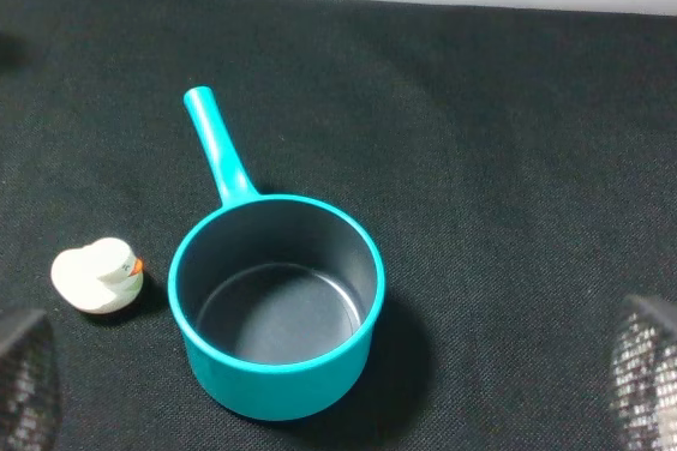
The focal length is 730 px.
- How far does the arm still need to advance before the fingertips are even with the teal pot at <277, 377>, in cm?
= 17.8
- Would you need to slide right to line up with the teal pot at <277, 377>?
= no
